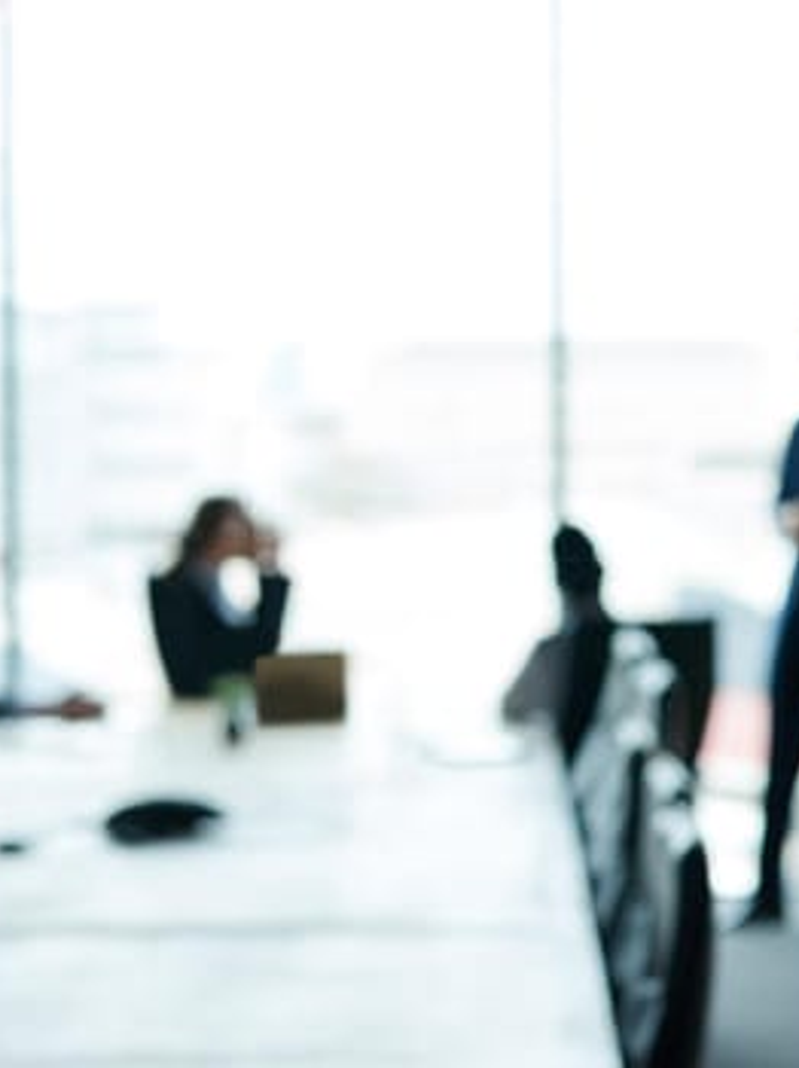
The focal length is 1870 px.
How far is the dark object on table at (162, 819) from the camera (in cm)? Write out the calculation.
Endpoints: (103, 827), (221, 812)
Physical size ≈ 20.8 cm
Apparent size = √((221 − 103)² + (827 − 812)²) = 119 px
Depth = focal length × physical size / apparent size = 1870 × 20.8 / 119 = 326.9 cm
